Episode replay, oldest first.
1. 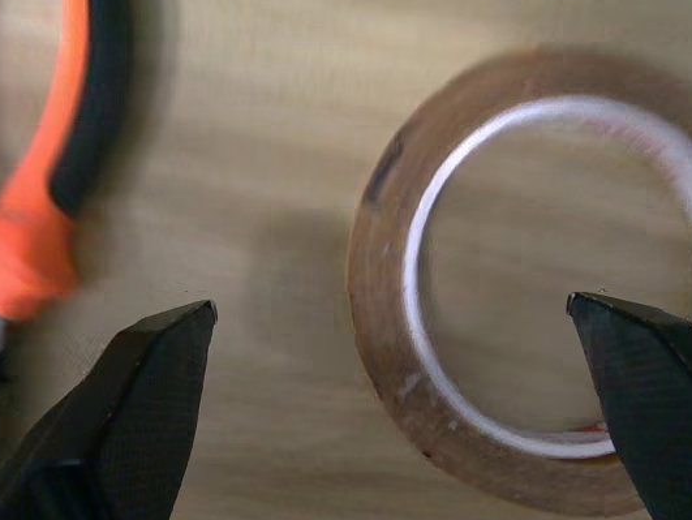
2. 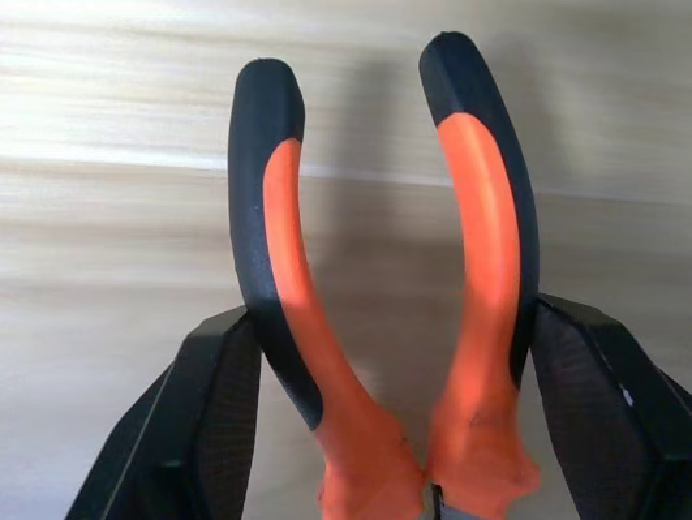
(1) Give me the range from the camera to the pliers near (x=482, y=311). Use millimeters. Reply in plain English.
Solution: About 92 millimetres from the camera.
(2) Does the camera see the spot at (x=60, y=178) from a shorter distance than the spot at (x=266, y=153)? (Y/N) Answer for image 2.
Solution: N
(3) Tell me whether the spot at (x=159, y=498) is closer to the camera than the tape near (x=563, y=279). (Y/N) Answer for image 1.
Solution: Y
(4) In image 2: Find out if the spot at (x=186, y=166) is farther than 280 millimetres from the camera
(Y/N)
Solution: N
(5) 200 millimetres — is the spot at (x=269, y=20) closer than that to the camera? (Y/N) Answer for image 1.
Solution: Y
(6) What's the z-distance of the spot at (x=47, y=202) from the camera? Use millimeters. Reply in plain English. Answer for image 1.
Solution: It's roughly 112 millimetres from the lens.
